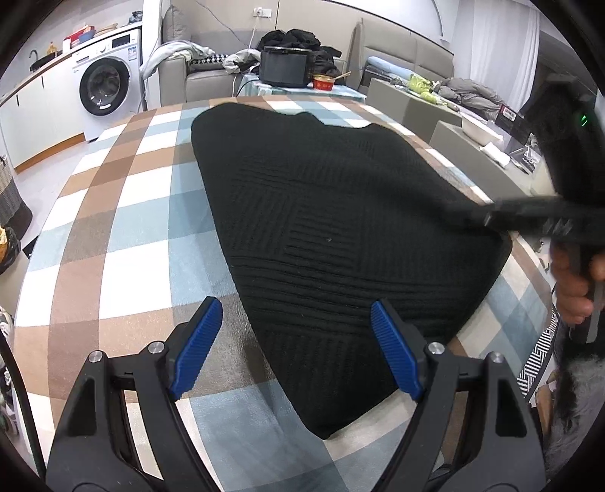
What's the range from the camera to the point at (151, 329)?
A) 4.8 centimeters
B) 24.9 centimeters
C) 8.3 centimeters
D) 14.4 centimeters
D
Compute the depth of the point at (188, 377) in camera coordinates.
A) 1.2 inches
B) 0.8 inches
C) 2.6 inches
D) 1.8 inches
C
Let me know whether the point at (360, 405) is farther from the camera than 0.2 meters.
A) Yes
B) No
B
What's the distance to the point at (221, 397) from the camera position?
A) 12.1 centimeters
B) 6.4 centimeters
A
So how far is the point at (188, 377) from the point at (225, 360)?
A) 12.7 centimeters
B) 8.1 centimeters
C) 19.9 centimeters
B
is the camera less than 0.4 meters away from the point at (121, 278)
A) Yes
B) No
A
